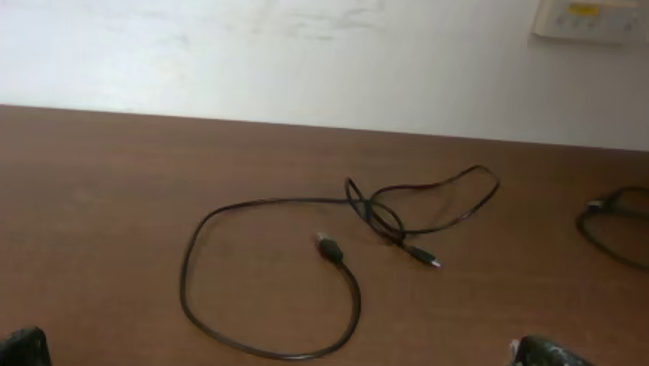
**Question:** how far is it the spot at (642, 5) to the spot at (254, 259)
Options: 831 millimetres | 543 millimetres | 1947 millimetres | 1272 millimetres
**Answer:** 543 millimetres

**Question:** I'd like the distance from the camera to the spot at (585, 131).
Options: 678 millimetres | 100 millimetres | 189 millimetres | 358 millimetres
**Answer:** 678 millimetres

**Question:** Distance from the spot at (134, 293) to the spot at (584, 87)?
Options: 1083 millimetres | 597 millimetres
**Answer:** 597 millimetres

**Question:** which one is more distant the spot at (584, 87) or the spot at (254, 259)
Options: the spot at (584, 87) | the spot at (254, 259)
**Answer:** the spot at (584, 87)

**Question:** From where the camera stands, is the spot at (459, 167) or the spot at (134, 293) closer?
Options: the spot at (459, 167) | the spot at (134, 293)
**Answer:** the spot at (134, 293)

**Question:** Let me know the depth of the spot at (642, 5).
Options: 1415 millimetres | 379 millimetres | 588 millimetres | 912 millimetres
**Answer:** 588 millimetres

